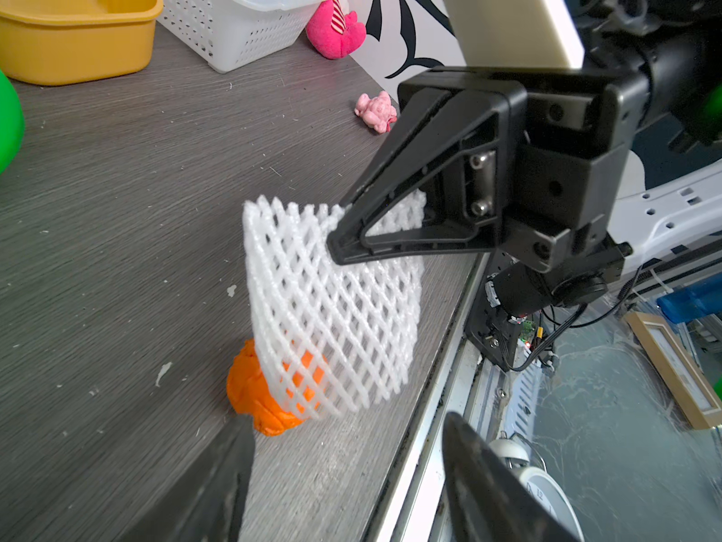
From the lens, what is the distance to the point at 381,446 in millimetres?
260

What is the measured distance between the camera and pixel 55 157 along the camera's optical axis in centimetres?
22.3

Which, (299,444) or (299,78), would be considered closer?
(299,444)

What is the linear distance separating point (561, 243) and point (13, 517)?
278 millimetres

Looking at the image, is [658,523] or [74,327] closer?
[74,327]

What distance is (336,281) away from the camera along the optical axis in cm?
12.5

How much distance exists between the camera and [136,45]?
0.910 feet

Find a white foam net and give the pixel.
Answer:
[331, 305]

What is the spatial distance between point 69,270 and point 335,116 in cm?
39.2

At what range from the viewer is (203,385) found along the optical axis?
20.9 centimetres

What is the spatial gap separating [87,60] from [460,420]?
38.6 centimetres

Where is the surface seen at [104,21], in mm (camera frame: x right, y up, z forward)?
(-218, 197, 234)

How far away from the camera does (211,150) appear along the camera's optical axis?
311 millimetres

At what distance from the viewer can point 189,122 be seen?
0.312m

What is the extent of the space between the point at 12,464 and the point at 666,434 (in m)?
0.766

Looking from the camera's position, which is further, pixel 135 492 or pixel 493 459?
pixel 135 492

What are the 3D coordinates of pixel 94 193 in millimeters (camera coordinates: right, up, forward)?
(-215, 59, 227)

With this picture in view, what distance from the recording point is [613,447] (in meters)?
0.425
